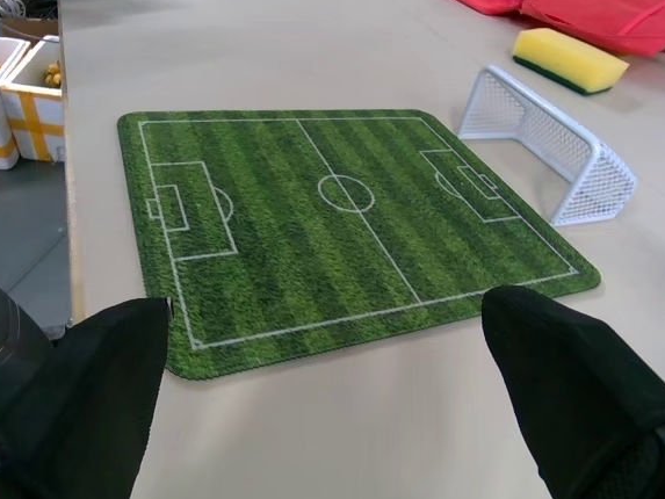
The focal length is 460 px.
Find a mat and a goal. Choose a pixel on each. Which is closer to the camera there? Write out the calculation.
Mat: at (330, 216), depth ~ 23.8 cm
Goal: at (547, 139), depth ~ 32.7 cm
Comparison: 23.8 < 32.7
Answer: mat
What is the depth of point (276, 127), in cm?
29.6
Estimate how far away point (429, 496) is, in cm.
14.4
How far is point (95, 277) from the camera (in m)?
0.184
